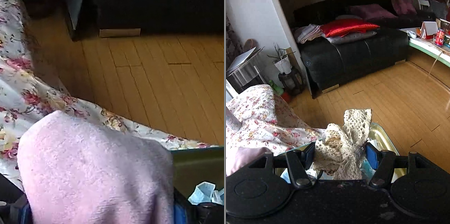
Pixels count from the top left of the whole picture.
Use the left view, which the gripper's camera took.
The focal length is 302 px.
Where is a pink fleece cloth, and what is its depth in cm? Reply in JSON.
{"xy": [95, 188], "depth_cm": 10.5}
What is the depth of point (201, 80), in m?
0.947
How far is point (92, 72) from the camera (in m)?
0.925
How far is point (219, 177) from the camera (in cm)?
31.1
